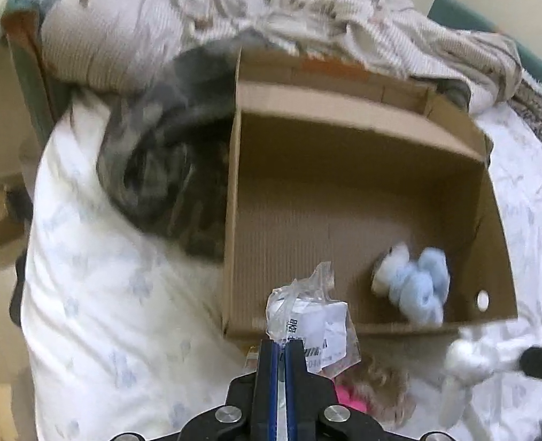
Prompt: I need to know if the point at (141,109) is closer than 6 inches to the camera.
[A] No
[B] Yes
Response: A

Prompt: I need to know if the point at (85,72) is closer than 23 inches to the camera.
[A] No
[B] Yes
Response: B

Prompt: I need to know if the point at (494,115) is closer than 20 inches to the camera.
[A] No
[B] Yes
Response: A

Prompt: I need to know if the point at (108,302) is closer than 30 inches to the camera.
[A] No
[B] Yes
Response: B

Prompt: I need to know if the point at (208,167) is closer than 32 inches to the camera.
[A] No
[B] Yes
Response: B

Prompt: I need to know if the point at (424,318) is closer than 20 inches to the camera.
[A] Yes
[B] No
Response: A

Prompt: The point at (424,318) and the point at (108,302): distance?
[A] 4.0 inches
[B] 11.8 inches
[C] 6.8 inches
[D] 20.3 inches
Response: B

